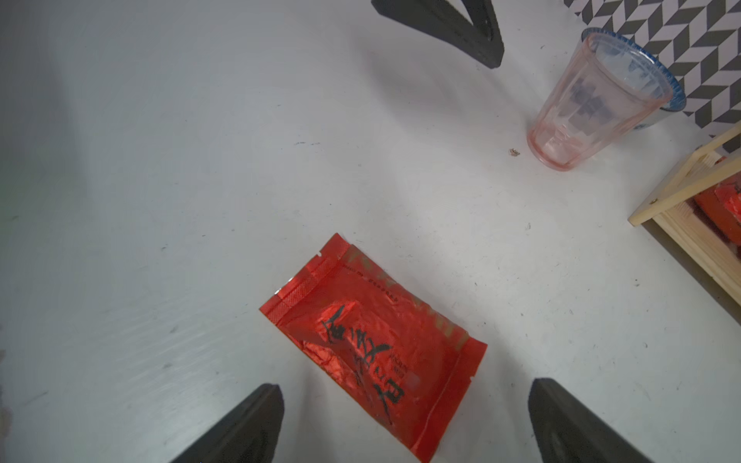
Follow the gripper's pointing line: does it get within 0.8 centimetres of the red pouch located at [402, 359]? No
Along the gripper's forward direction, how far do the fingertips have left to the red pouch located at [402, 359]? 2.7 centimetres
